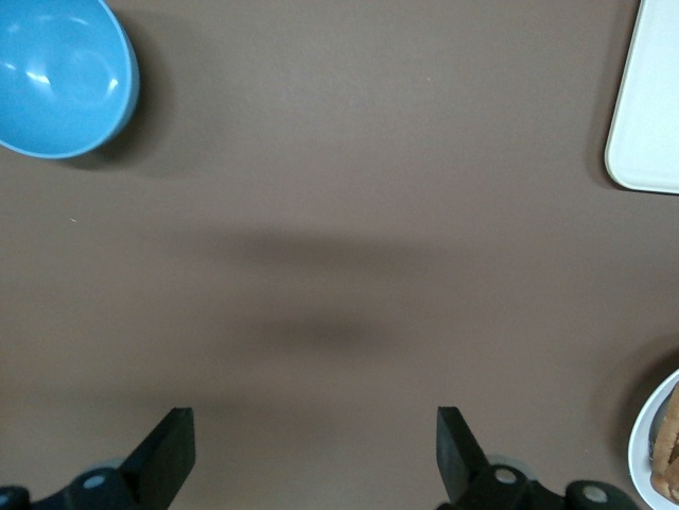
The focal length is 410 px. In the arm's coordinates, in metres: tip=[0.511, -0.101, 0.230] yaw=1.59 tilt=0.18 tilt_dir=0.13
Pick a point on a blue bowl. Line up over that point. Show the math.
Blue bowl: pixel (69, 69)
Going straight down, the gripper lands at: (326, 259)
Gap right in the picture ~ -0.206 m
Gap up in the picture ~ 0.168 m
Picture right, in the arm's axes = (cos(yaw), sin(yaw)) = (cos(1.59), sin(1.59)) = (-0.019, 1.000)
Picture up, in the arm's axes = (-sin(yaw), cos(yaw)) = (-1.000, -0.019)
Move = gap right * picture right + gap up * picture up = -0.206 * (-0.019, 1.000) + 0.168 * (-1.000, -0.019) = (-0.164, -0.209) m
New position = tip + move = (0.511, -0.101) + (-0.164, -0.209) = (0.347, -0.310) m
Distance to move = sqrt((-0.164)**2 + (-0.209)**2) = 0.266 m
Lined up already (within 0.02 m)? 0.266 >= 0.02, so no
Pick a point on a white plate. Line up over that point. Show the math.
White plate: pixel (638, 452)
Going straight down, the gripper lands at: (326, 259)
Gap right in the picture ~ 0.313 m
Gap up in the picture ~ -0.202 m
Picture right, in the arm's axes = (cos(yaw), sin(yaw)) = (cos(1.59), sin(1.59)) = (-0.019, 1.000)
Picture up, in the arm's axes = (-sin(yaw), cos(yaw)) = (-1.000, -0.019)
Move = gap right * picture right + gap up * picture up = 0.313 * (-0.019, 1.000) + (-0.202) * (-1.000, -0.019) = (0.196, 0.317) m
New position = tip + move = (0.511, -0.101) + (0.196, 0.317) = (0.707, 0.216) m
Distance to move = sqrt(0.196**2 + 0.317**2) = 0.373 m
Lined up already (within 0.02 m)? 0.373 >= 0.02, so no
